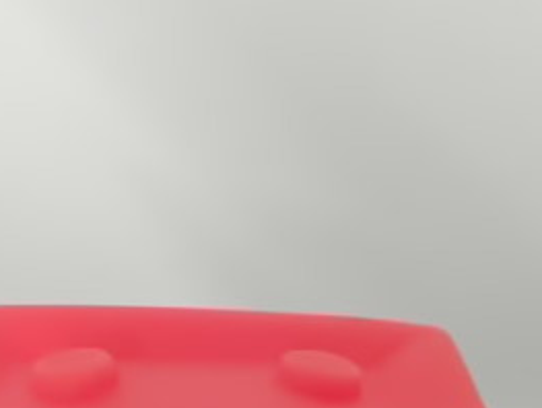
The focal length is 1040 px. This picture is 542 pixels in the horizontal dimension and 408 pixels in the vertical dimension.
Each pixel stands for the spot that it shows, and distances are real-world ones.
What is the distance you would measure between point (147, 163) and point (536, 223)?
86 mm

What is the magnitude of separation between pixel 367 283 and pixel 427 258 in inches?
0.56

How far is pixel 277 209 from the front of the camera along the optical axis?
23.0cm

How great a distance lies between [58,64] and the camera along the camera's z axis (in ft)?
0.727

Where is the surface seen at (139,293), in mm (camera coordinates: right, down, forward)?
(-30, 20, 232)

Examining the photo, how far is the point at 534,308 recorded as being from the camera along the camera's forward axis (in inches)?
9.39

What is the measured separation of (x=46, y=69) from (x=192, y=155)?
1.41 inches

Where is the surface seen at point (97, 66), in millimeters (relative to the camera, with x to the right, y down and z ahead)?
(-37, -29, 222)

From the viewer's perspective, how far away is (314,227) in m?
0.232

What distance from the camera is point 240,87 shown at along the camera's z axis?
0.738ft

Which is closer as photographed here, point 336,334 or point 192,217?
point 336,334

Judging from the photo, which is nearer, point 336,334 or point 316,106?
point 336,334

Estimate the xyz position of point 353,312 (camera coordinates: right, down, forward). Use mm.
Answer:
(19, 24, 235)

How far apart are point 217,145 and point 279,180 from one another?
16mm

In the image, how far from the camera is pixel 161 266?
0.759 ft

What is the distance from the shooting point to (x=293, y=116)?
0.227 meters

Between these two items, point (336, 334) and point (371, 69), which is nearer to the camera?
point (336, 334)

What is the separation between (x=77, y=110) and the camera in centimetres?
22.4

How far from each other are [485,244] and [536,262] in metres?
0.012

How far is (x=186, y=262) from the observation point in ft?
0.759
